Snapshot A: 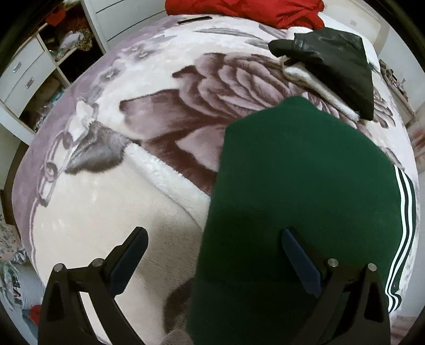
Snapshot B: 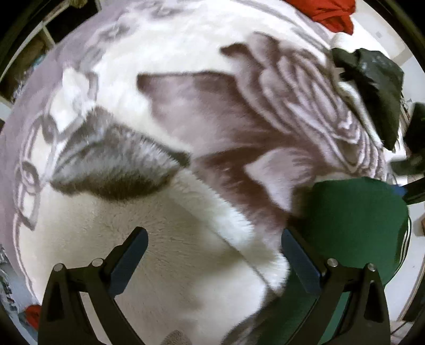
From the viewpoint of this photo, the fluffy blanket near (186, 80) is 0.188m away.
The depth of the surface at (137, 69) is 0.168m.
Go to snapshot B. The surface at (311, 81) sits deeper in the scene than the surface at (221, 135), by 0.053m.
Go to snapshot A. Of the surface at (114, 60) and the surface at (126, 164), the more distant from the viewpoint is the surface at (114, 60).
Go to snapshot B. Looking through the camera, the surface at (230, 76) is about 0.207m away.
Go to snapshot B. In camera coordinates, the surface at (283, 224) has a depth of 0.188m.
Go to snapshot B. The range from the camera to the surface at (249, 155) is 0.194m.
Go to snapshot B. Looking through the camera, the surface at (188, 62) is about 0.182m away.
